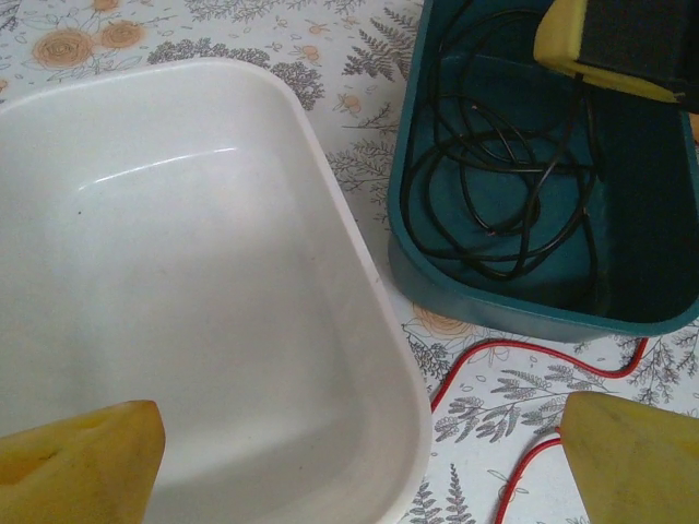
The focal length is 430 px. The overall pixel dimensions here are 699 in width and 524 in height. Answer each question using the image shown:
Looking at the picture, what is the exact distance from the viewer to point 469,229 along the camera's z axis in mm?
273

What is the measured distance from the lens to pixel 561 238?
0.268 meters

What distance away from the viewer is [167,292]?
23.7 centimetres

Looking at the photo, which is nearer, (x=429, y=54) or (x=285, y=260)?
(x=285, y=260)

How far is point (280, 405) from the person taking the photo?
21.9cm

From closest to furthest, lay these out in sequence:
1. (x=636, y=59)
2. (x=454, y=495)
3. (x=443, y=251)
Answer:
(x=636, y=59)
(x=454, y=495)
(x=443, y=251)

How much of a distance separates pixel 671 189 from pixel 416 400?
0.649 ft

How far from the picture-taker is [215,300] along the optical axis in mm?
238

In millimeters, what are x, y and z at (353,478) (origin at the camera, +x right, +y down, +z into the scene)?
(0, 105, 206)

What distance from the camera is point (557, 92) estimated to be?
1.081 feet

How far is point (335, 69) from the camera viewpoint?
32.4 cm

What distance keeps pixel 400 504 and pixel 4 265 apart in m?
0.204

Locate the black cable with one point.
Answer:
(511, 170)

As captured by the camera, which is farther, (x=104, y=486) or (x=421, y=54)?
(x=421, y=54)

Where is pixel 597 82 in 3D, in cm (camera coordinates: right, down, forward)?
(10.0, -7.4, 17.3)

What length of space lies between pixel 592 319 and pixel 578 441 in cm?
11.4

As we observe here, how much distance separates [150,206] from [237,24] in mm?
176

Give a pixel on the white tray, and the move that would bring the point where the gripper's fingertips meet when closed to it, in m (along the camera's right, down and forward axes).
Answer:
(362,284), offset (0.002, -0.025, 0.100)

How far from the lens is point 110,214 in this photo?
0.829 ft
